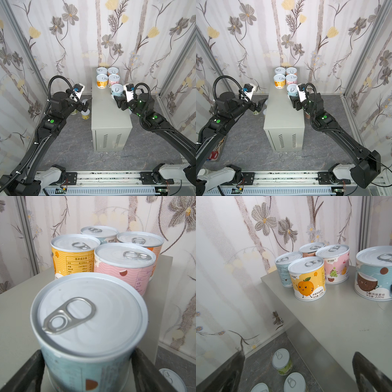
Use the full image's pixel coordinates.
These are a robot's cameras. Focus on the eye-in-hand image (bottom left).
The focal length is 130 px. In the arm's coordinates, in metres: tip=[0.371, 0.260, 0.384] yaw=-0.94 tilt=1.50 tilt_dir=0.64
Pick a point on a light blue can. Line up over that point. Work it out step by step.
Light blue can: at (88, 324)
Spot straight below the gripper: (86, 357)
Offset right in the picture ≈ 0.002 m
Offset up in the picture ≈ -0.001 m
Picture right, in the arm's axes = (cos(yaw), sin(yaw)) = (cos(-0.94), sin(-0.94)) = (0.590, -0.808)
Picture up, in the arm's axes = (-sin(yaw), cos(yaw)) = (0.808, 0.590)
Move = offset right × picture right + offset up × picture up = 0.002 × (0.590, -0.808) + (-0.001) × (0.808, 0.590) = (0.000, -0.002) m
New position = tip + move = (0.371, 0.260) + (0.000, -0.002) = (0.371, 0.258) m
Distance to move = √(0.000² + (-0.002)²) = 0.002 m
Lined up to begin with (within 0.02 m)? 0.002 < 0.02, so yes
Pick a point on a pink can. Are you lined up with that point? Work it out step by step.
Pink can: at (123, 267)
Spot straight below the gripper: (86, 357)
Offset right in the picture ≈ 0.039 m
Offset up in the picture ≈ 0.069 m
Picture right, in the arm's axes = (cos(yaw), sin(yaw)) = (cos(-0.94), sin(-0.94)) = (0.590, -0.808)
Picture up, in the arm's axes = (-sin(yaw), cos(yaw)) = (0.808, 0.590)
Move = offset right × picture right + offset up × picture up = 0.039 × (0.590, -0.808) + 0.069 × (0.808, 0.590) = (0.079, 0.009) m
New position = tip + move = (0.371, 0.260) + (0.079, 0.009) = (0.450, 0.269) m
Distance to move = √(0.079² + 0.009²) = 0.080 m
Lined up (within 0.02 m)? 0.080 ≥ 0.02, so no
